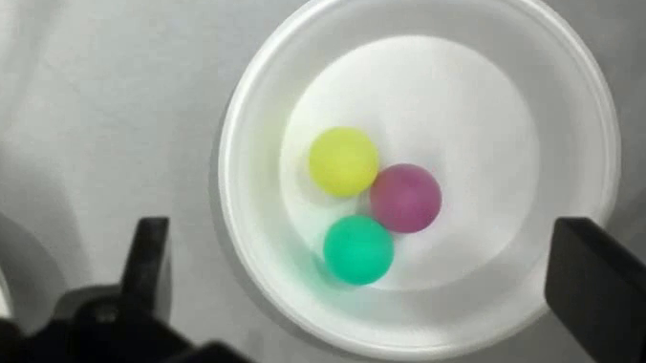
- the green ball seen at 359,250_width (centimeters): 3.9
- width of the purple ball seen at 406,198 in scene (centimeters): 3.9
